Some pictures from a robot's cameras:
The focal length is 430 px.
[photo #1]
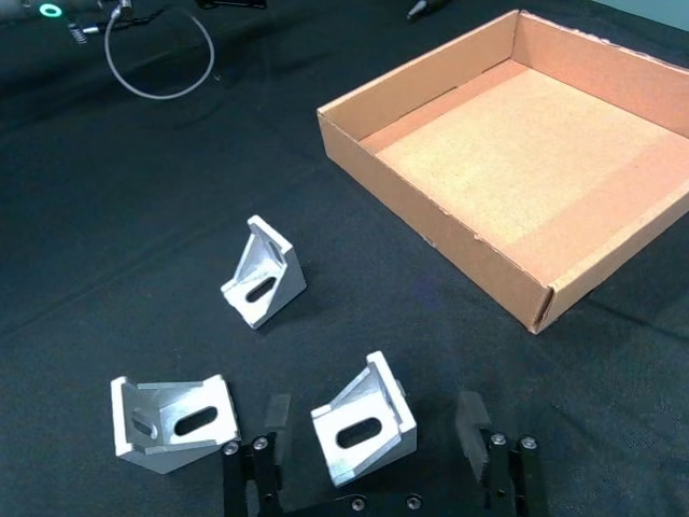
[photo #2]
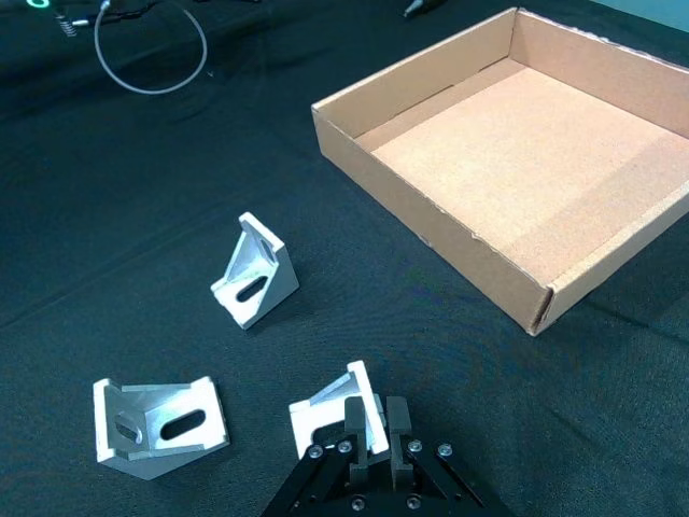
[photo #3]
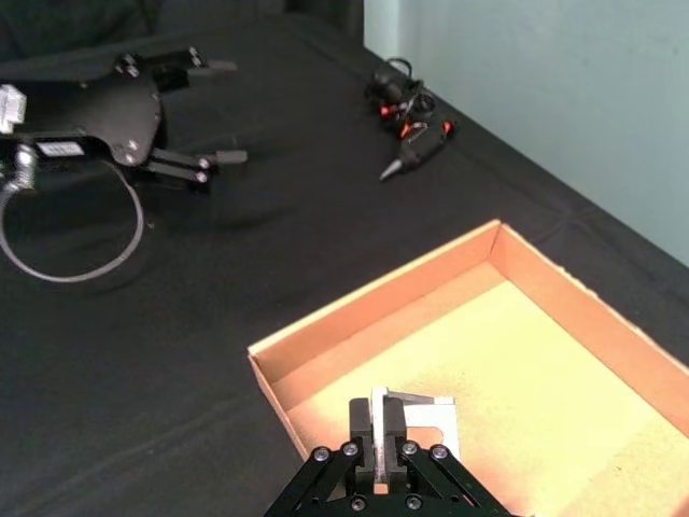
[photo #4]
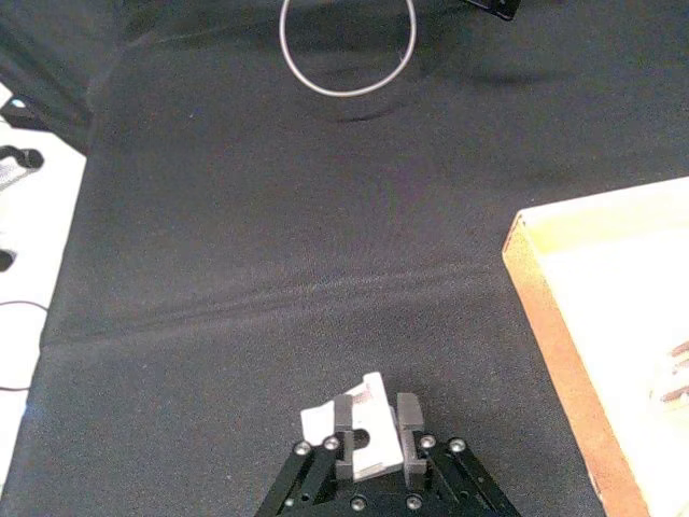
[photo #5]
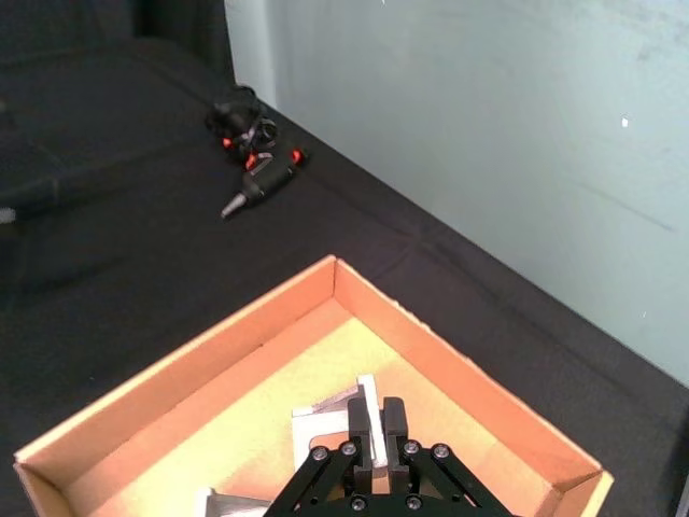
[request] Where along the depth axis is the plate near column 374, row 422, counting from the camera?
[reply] Roughly 0.15 m from the viewpoint.
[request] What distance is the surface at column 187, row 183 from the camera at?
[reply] I'd say 0.40 m.
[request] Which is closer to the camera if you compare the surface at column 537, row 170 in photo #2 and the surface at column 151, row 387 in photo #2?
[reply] The surface at column 151, row 387 in photo #2.
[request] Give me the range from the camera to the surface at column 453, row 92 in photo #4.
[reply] Somewhere near 0.30 m.
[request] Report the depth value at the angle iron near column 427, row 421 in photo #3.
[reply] Roughly 0.15 m from the viewpoint.
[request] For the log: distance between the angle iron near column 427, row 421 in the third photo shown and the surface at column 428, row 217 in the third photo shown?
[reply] Estimated: 0.24 m.
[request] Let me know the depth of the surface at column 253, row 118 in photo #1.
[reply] Roughly 0.37 m.
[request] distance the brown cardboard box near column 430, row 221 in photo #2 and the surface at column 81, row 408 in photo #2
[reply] Somewhere around 0.21 m.
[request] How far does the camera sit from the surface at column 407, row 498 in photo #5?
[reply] About 0.11 m.
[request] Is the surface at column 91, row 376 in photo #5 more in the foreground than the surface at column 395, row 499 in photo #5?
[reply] no
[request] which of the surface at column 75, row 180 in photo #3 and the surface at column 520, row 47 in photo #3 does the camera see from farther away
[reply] It's the surface at column 520, row 47 in photo #3.
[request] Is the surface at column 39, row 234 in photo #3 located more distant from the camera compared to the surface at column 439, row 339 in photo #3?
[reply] yes
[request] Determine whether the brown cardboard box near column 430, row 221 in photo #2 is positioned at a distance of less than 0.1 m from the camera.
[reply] no
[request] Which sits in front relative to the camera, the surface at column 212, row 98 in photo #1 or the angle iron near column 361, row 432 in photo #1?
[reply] The angle iron near column 361, row 432 in photo #1, it seems.
